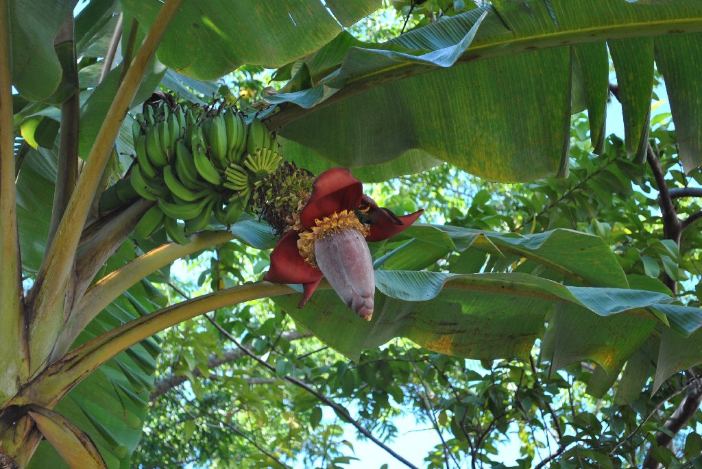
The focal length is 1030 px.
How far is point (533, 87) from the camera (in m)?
3.041
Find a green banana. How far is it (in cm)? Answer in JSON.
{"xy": [203, 159], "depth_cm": 256.7}
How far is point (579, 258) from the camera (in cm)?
300.6
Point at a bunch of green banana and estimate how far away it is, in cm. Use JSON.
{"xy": [197, 166], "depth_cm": 256.8}
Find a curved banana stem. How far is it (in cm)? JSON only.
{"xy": [127, 337], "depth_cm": 254.3}
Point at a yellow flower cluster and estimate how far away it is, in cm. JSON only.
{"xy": [328, 231], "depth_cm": 235.1}
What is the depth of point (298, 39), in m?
2.758
